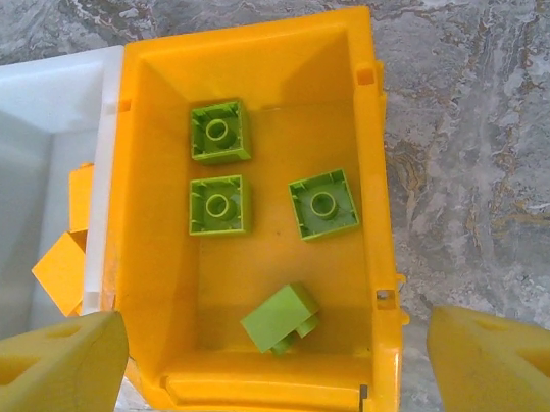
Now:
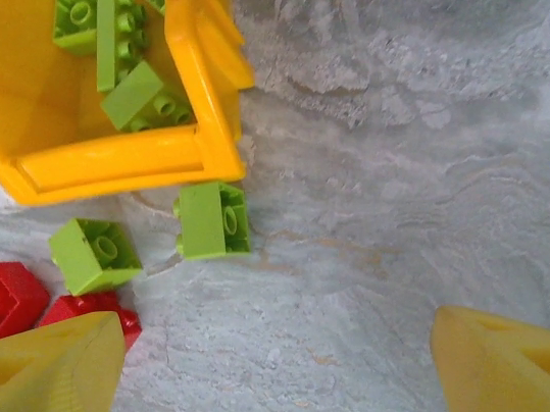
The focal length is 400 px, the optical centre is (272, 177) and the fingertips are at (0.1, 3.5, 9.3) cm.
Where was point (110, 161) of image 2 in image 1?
[262, 393]
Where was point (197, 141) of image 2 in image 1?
[367, 404]
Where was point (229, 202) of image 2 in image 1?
out of view
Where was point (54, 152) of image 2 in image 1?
[207, 378]
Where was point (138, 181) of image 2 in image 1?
[285, 411]
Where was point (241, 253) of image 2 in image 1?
out of view
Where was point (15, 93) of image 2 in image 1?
[162, 300]
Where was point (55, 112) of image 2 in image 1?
[184, 299]
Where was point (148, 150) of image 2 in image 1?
[305, 394]
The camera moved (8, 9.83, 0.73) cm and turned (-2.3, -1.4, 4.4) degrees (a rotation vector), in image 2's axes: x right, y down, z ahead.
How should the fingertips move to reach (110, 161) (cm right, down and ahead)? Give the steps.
Match in image 1: (262, 393)
Lens distortion: small
With the camera's turn undone = (262, 393) rotated by (2.3, 1.4, -4.4) degrees = (288, 372)
Shift in y = 372 - 161 = 211 px
Pixels from centre = 372 - 177 = 195 px
Depth = (focal length × move down - pixels from centre × move ahead) / shift = (400 × 9.83 - 195 × 0.73) / 211 = (3932 - 142.35) / 211 = 3789.65 / 211 = 18.0 cm
Right of the camera = (x - centre x) × depth / focal length = (110 - 272) × 18.0 / 400 = -7.3 cm
Down from the camera = (y - centre y) × depth / focal length = (161 - 177) × 18.0 / 400 = -0.7 cm
Offset = (right, down, depth) - fingertips = (-7.3, -0.7, 18.0) - (0.1, 3.5, 9.3) = (-7.4, -4.2, 8.7) cm
Between the fingers? no
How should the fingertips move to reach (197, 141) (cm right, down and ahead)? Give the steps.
Match in image 1: (367, 404)
Lens distortion: small
With the camera's turn undone = (367, 404) rotated by (2.3, 1.4, -4.4) degrees = (392, 377)
Shift in y = 377 - 141 = 236 px
Pixels from centre = 377 - 177 = 200 px
Depth = (focal length × move down - pixels from centre × move ahead) / shift = (400 × 9.83 - 200 × 0.73) / 236 = (3932 - 146) / 236 = 3786 / 236 = 16.0 cm
Right of the camera = (x - centre x) × depth / focal length = (197 - 272) × 16.0 / 400 = -3.0 cm
Down from the camera = (y - centre y) × depth / focal length = (141 - 177) × 16.0 / 400 = -1.4 cm
Offset = (right, down, depth) - fingertips = (-3.0, -1.4, 16.0) - (0.1, 3.5, 9.3) = (-3.1, -4.9, 6.7) cm
Between the fingers? no
